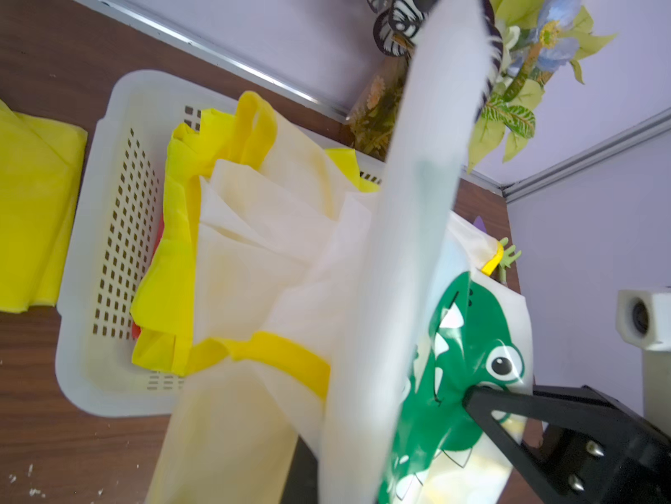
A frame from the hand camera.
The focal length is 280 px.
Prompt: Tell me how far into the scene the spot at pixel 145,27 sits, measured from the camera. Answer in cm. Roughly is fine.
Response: 38 centimetres

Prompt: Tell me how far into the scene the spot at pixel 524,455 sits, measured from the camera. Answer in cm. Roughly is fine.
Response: 17 centimetres

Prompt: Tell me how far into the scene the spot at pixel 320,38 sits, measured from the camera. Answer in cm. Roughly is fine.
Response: 41 centimetres

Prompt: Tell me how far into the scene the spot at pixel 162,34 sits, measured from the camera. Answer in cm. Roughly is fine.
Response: 38 centimetres

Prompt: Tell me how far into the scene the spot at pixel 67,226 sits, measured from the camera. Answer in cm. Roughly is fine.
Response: 27 centimetres

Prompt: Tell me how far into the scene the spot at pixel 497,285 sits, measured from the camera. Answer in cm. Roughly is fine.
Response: 19 centimetres

